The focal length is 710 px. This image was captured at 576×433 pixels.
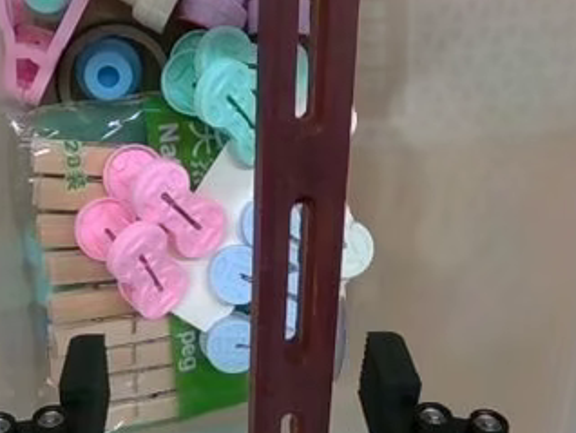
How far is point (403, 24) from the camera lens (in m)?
0.325

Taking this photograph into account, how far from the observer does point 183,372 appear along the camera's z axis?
0.313 metres

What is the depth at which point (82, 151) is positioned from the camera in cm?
28.0

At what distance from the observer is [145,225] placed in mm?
269

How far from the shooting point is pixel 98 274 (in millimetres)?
289

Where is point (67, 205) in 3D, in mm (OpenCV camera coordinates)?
(-89, -5, 282)

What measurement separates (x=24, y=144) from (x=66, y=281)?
0.193 feet

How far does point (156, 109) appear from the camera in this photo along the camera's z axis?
28.5 centimetres

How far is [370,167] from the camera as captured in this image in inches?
13.51

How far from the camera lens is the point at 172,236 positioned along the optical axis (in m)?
0.278

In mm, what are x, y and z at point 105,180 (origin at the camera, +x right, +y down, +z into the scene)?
(-73, -14, 279)

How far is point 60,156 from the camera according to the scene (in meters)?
0.279

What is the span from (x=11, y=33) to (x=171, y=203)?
0.096 meters

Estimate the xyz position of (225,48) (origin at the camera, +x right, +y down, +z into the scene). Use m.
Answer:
(-0.023, -0.061, 0.264)
